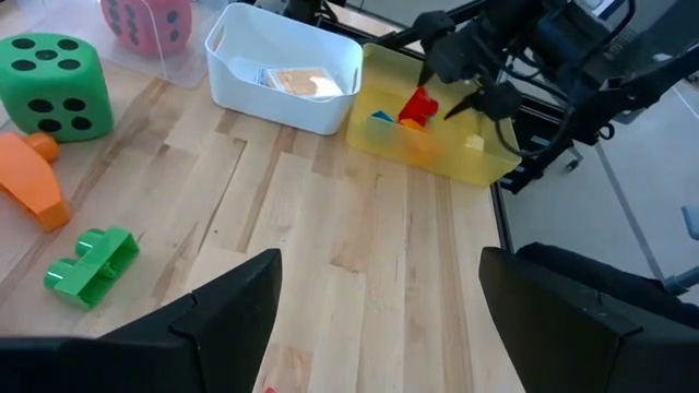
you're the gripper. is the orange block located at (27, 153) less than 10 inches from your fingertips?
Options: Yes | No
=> No
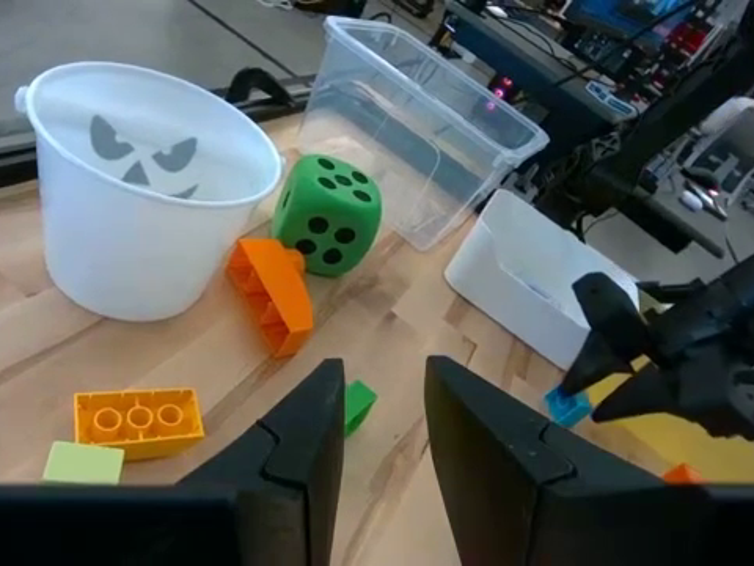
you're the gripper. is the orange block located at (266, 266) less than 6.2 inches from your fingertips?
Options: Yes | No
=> No
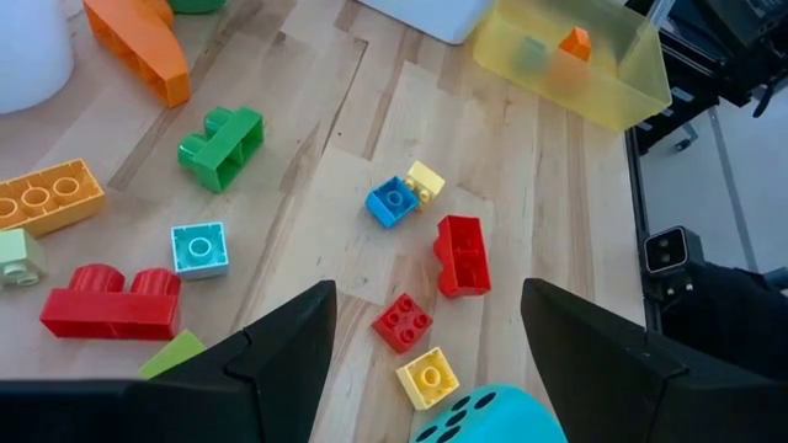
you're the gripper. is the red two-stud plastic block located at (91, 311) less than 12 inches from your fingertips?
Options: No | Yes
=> Yes
